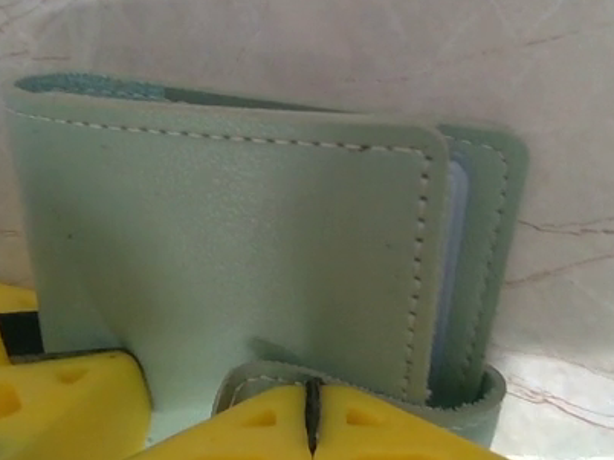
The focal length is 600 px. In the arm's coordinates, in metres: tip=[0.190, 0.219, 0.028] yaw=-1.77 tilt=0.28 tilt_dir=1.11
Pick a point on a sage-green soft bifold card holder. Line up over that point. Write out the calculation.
Sage-green soft bifold card holder: pixel (251, 243)
Going straight down, the gripper lands at: (342, 339)
Error right in the picture ≈ -0.010 m
Error up in the picture ≈ 0.028 m
Picture right, in the arm's axes = (cos(yaw), sin(yaw)) = (cos(-1.77), sin(-1.77)) = (-0.198, -0.980)
Picture up, in the arm's axes = (-sin(yaw), cos(yaw)) = (0.980, -0.198)
Move = error right * picture right + error up * picture up = -0.010 * (-0.198, -0.980) + 0.028 * (0.980, -0.198) = (0.029, 0.004) m
Goal = tip + move = (0.190, 0.219) + (0.029, 0.004) = (0.219, 0.223) m
Distance to move = sqrt(0.029^2 + 0.004^2) = 0.029 m
Lined up already (within 0.02 m)? 0.029 >= 0.02, so no
